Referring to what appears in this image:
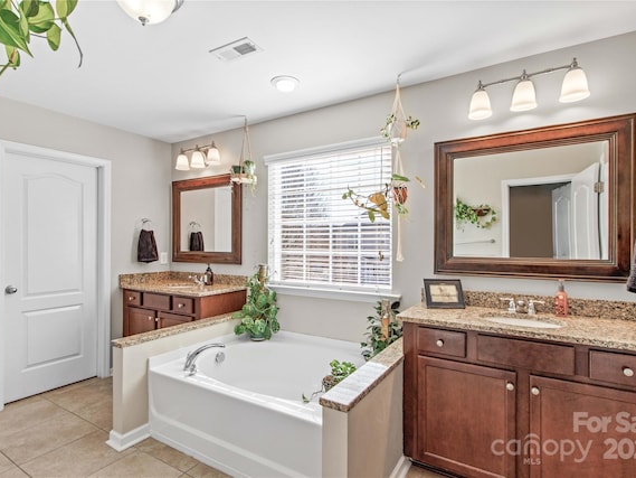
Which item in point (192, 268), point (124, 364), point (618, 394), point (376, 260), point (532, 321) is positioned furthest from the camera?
point (192, 268)

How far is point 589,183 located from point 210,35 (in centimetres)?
237

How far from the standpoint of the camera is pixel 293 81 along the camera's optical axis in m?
2.59

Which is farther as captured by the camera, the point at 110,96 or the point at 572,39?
the point at 110,96

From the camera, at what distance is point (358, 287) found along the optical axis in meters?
2.89

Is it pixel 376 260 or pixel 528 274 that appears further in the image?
pixel 376 260

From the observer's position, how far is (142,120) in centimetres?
346

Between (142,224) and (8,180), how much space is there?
1157 millimetres

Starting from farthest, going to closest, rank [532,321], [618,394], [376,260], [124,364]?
1. [376,260]
2. [124,364]
3. [532,321]
4. [618,394]

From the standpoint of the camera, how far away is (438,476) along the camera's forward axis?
79.9 inches

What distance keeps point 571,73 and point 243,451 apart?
9.22 feet

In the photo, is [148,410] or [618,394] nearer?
[618,394]

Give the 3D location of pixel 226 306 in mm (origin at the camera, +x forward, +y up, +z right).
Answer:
(3322, -612, -832)

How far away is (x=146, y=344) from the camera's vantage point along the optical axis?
8.28 feet

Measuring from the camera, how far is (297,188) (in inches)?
128

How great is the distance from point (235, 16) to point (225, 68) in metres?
0.58

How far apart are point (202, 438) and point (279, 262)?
5.11 ft

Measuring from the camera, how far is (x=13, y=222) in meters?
3.05

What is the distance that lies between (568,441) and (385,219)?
5.61 feet

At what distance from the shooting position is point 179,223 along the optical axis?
13.5 ft

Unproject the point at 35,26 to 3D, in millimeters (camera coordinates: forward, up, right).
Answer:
(445, 255, -338)

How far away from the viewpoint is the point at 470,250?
2.41 metres

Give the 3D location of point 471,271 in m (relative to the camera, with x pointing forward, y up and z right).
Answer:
(2.38, -0.22, 1.03)
